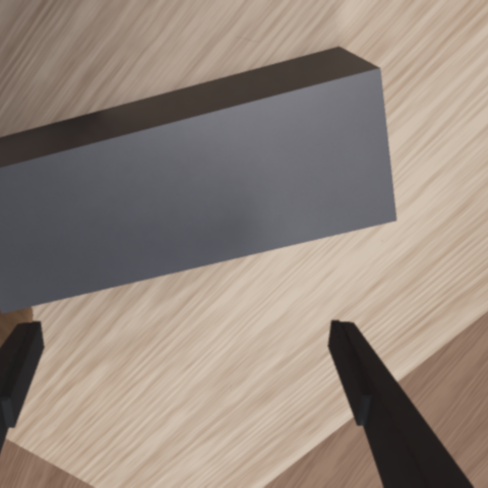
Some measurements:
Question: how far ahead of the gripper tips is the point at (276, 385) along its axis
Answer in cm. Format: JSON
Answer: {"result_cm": 13.2}

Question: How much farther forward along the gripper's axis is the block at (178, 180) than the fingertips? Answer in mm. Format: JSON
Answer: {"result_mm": 79}

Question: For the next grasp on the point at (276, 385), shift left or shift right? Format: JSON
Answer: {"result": "right"}

